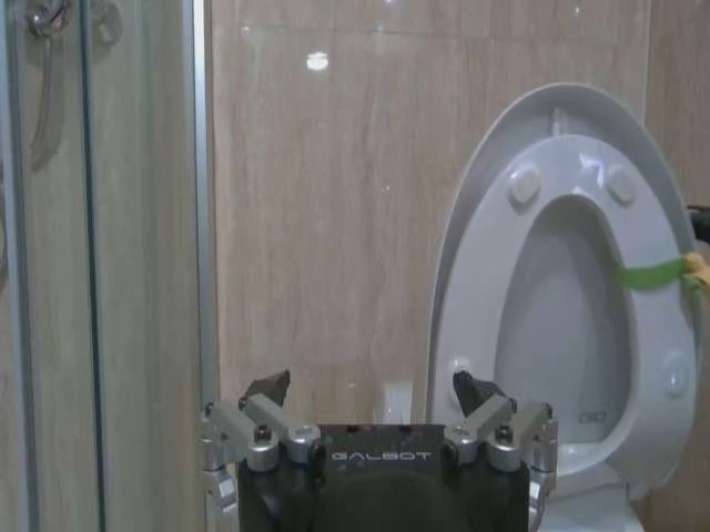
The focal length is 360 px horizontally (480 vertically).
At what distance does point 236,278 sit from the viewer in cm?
86.0

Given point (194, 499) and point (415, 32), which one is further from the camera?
point (415, 32)

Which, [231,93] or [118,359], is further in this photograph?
[231,93]

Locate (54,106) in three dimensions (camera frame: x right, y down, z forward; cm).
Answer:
(-69.8, -28.3, 81.2)

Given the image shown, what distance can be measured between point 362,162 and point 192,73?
40.6 centimetres

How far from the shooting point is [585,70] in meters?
0.900

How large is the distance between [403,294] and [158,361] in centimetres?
56.2

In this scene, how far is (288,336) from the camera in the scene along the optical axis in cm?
87.2

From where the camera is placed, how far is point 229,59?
86.0 centimetres

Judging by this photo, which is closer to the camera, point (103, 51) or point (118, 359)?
point (118, 359)

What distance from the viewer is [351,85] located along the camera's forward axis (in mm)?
866

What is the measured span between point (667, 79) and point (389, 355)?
831 millimetres

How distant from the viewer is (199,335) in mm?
820

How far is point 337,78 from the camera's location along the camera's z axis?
86.5cm

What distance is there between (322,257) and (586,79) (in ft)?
2.425

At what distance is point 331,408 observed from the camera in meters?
0.887

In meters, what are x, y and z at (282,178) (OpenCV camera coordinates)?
(-0.188, -0.167, 0.858)

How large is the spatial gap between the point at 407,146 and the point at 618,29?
1.937 ft

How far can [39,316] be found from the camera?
829mm

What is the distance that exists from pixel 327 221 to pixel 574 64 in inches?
26.94

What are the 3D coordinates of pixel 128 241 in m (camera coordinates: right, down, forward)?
(-0.520, -0.053, 0.798)
